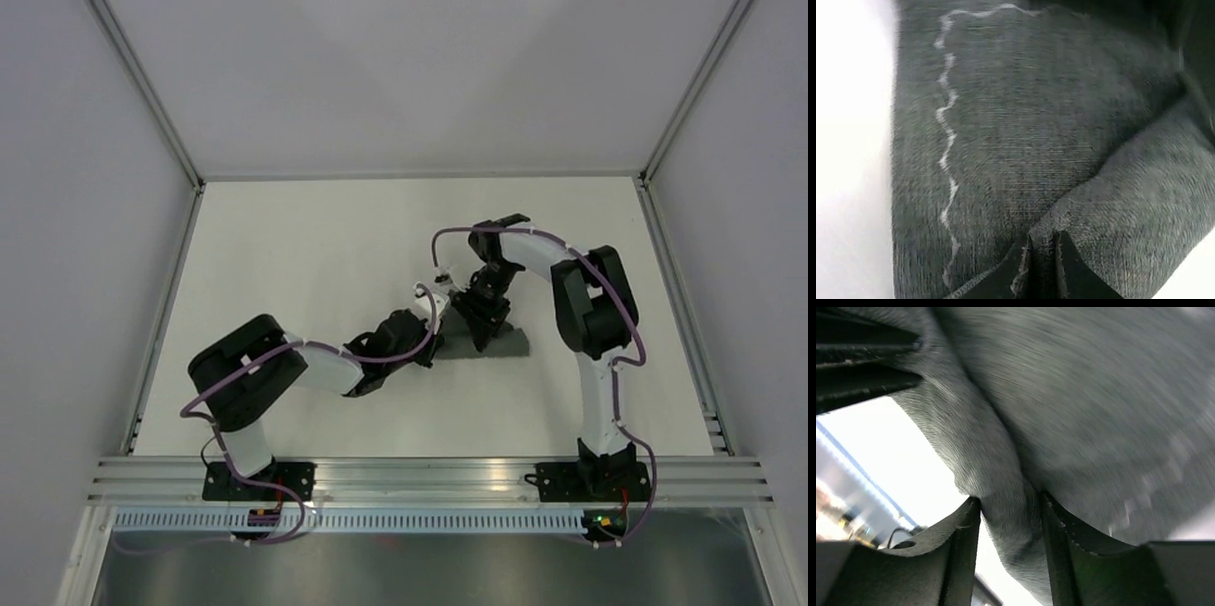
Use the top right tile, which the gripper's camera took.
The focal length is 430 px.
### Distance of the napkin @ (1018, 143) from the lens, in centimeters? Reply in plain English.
The range from the camera to the napkin @ (1018, 143) is 17.0 centimeters.

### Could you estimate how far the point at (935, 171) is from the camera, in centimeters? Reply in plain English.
The distance between the lens and the point at (935, 171) is 16.5 centimeters.

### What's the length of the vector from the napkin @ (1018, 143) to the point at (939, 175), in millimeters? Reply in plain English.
The napkin @ (1018, 143) and the point at (939, 175) sit about 33 millimeters from each other.

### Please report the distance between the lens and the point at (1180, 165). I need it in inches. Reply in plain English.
Seen from the camera, the point at (1180, 165) lies at a depth of 6.1 inches.

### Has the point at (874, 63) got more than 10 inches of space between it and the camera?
No

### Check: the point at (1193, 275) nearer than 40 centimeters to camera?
Yes

